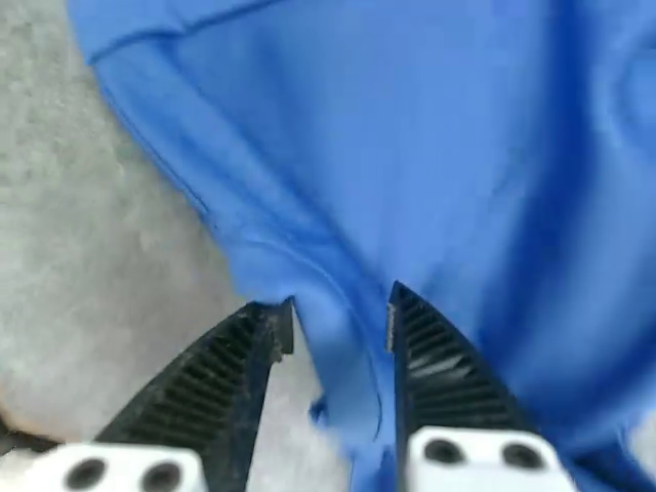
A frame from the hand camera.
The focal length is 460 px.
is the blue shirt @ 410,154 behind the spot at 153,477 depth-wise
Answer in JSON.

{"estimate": true}

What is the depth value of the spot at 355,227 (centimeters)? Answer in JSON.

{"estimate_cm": 15}

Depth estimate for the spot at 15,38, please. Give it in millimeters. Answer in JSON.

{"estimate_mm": 134}

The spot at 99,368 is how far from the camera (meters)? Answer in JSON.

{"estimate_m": 0.19}

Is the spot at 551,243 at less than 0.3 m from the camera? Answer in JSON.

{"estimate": true}

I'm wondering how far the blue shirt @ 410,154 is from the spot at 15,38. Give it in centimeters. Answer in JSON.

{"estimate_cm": 12}

